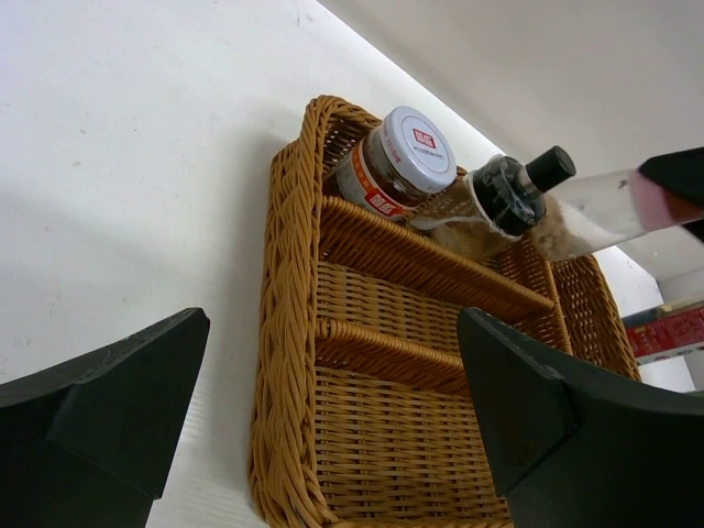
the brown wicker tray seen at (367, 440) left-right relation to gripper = right
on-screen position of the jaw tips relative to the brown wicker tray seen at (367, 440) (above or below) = above
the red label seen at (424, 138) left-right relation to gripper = right
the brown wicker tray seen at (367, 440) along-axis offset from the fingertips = 0.3 in
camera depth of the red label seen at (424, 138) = 11.2 in
